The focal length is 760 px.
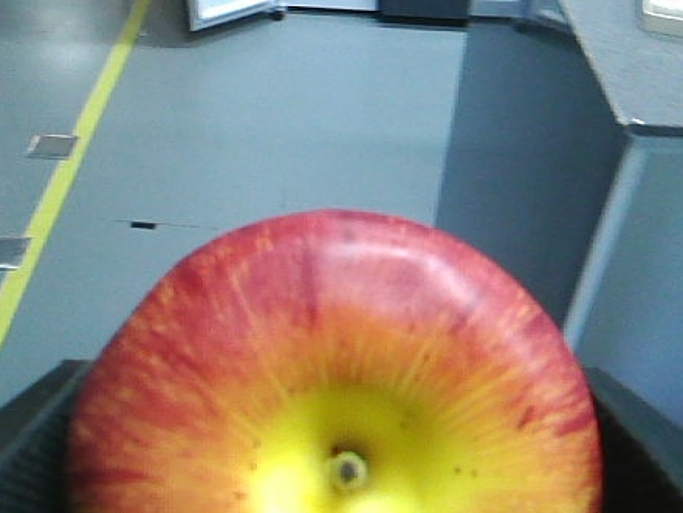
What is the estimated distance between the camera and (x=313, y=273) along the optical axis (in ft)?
0.323

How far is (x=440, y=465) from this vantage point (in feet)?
0.316

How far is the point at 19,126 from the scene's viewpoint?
2.262 m

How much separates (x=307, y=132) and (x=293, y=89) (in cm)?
25.8

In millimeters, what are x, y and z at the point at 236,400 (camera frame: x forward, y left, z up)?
(94, 13, -18)

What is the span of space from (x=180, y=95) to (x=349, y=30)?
743 mm

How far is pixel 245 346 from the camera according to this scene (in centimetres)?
9.5

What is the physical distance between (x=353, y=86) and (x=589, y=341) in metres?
1.614

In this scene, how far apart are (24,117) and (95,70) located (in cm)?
32.3

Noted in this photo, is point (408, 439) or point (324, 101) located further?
point (324, 101)

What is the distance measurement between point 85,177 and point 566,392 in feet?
7.008

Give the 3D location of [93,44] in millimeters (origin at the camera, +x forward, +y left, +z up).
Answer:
(2650, 866, 743)

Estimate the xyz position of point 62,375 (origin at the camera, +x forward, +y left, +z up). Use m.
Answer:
(0.113, 0.041, -0.017)

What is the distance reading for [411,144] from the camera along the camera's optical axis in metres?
2.280

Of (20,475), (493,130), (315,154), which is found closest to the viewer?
(20,475)

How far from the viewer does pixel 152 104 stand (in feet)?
7.808

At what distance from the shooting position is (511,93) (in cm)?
113.1

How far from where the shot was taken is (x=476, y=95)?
1395 mm

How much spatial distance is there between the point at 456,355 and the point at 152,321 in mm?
39

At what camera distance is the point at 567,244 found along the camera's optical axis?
0.899 metres

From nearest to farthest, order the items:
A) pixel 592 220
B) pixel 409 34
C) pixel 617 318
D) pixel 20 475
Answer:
1. pixel 20 475
2. pixel 592 220
3. pixel 617 318
4. pixel 409 34

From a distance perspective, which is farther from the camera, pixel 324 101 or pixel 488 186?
pixel 324 101

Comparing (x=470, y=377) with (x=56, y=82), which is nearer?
(x=470, y=377)
